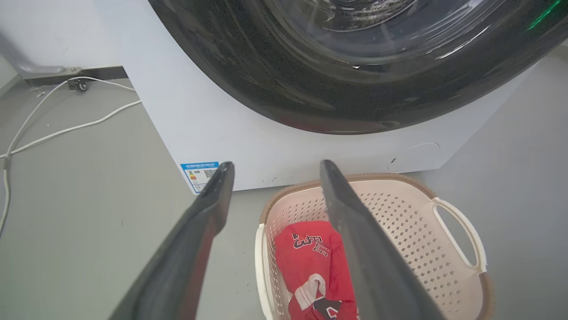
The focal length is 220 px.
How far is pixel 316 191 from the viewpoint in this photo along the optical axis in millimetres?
405

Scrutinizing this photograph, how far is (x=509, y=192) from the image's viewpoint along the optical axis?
55.8 cm

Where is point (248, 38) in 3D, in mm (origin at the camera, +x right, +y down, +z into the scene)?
(-37, -124, 232)

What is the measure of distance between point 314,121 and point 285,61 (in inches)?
3.79

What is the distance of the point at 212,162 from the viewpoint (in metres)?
0.421

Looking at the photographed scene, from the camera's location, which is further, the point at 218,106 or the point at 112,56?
the point at 112,56

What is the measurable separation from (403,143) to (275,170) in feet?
0.907

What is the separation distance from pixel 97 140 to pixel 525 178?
1289 mm

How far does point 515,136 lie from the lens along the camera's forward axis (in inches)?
27.39

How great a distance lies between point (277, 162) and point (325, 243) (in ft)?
0.581

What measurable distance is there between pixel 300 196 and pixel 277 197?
5.3 cm

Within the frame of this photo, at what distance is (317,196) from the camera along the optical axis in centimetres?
41.4

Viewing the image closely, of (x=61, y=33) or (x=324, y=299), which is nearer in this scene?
(x=324, y=299)

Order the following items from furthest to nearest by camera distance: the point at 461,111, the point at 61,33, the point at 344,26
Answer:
the point at 61,33, the point at 461,111, the point at 344,26

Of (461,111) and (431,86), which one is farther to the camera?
(461,111)

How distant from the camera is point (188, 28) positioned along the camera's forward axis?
20.7cm

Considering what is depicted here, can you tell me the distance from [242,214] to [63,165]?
565 millimetres

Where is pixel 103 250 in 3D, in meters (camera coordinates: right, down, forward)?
(-0.391, 0.210, 0.456)

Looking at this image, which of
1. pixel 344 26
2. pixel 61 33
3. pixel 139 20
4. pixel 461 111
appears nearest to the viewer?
pixel 139 20

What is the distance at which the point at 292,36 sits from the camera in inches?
10.07

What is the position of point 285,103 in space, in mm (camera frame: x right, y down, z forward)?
(3, -67, 291)

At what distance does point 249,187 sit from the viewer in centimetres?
51.0

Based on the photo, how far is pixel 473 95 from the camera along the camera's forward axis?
0.309m
